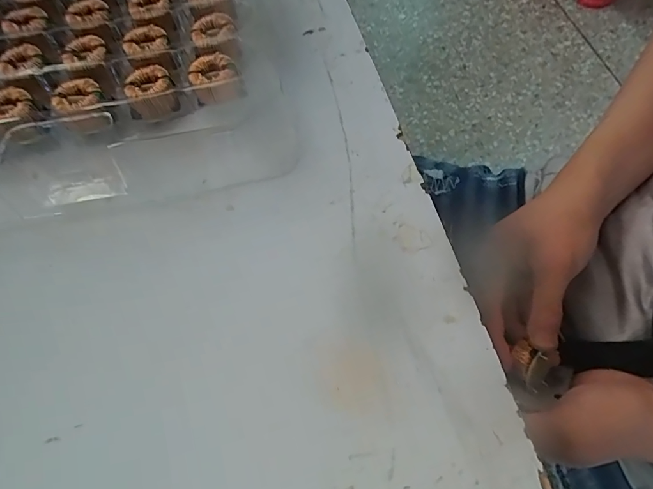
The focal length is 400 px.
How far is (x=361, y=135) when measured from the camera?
0.768 ft

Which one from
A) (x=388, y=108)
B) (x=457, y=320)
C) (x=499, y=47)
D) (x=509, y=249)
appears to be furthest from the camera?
(x=499, y=47)

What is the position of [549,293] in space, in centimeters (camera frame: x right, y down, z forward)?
(14.5, 3.2, 26.2)

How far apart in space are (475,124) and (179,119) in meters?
1.069

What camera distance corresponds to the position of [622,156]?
0.925 feet

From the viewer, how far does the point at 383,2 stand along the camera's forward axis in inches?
51.75

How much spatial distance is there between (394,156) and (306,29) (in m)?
0.117

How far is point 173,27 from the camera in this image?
10.02 inches

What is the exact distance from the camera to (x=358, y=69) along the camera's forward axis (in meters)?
0.257

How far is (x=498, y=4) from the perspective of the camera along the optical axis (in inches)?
50.80

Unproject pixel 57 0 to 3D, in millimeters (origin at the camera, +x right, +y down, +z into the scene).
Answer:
(-173, -157, 258)

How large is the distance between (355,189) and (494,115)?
1.090 meters

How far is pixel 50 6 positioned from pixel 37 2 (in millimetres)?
11

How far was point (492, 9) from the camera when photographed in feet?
4.215

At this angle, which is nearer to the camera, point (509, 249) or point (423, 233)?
point (423, 233)

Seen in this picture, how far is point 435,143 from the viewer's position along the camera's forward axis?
1.103 metres

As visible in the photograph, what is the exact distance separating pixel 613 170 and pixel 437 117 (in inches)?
36.96

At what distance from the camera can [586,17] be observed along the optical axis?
49.44 inches

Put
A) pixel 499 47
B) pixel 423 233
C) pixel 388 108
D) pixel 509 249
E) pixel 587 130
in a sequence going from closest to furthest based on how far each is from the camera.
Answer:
1. pixel 423 233
2. pixel 388 108
3. pixel 509 249
4. pixel 587 130
5. pixel 499 47

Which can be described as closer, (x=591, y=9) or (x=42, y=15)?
(x=42, y=15)

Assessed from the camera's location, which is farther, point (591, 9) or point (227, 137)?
point (591, 9)

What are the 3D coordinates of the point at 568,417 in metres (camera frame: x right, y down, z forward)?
(0.136, 0.097, 0.226)

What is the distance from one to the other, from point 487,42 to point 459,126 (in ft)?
1.068
